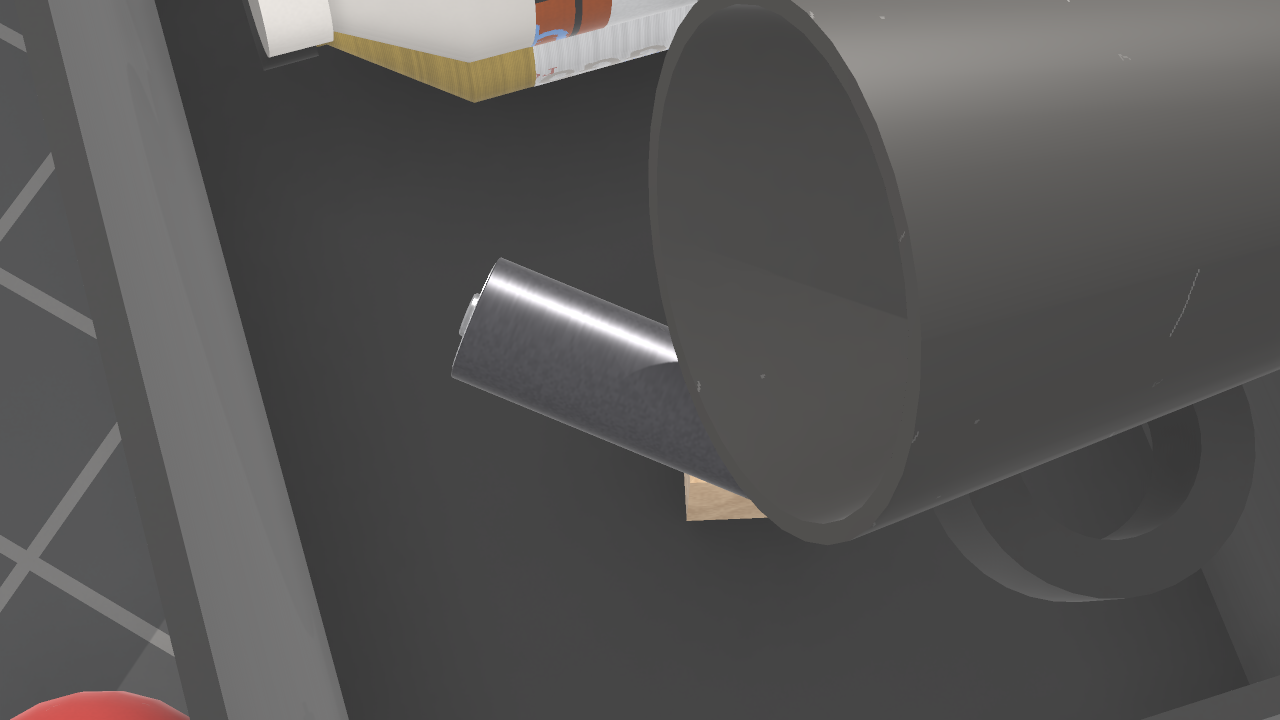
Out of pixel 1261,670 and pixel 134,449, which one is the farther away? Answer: pixel 1261,670
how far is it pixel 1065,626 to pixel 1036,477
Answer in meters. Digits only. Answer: 0.035
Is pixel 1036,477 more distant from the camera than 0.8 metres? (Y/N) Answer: N
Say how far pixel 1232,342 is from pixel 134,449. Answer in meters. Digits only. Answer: 0.148
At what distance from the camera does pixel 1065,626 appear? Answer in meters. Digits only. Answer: 0.486
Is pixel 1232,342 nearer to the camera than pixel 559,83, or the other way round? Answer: pixel 1232,342
